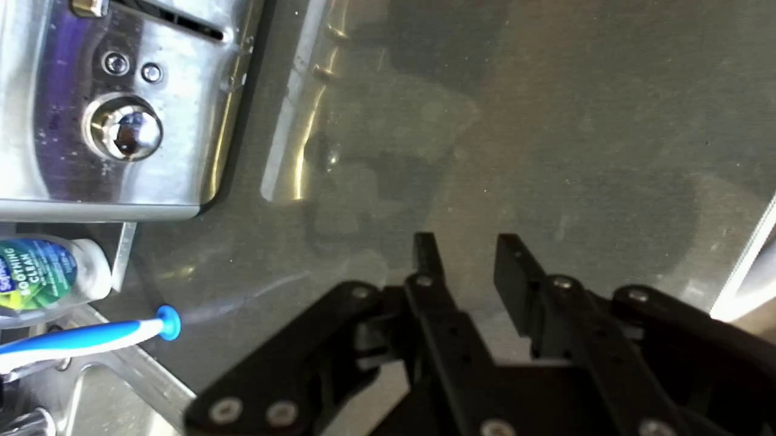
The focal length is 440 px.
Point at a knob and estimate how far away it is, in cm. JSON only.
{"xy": [125, 123], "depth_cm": 24.0}
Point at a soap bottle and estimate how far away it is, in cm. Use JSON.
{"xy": [55, 268], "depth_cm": 39.0}
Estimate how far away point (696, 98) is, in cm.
21.0
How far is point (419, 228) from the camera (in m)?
0.279
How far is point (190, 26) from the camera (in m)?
0.268
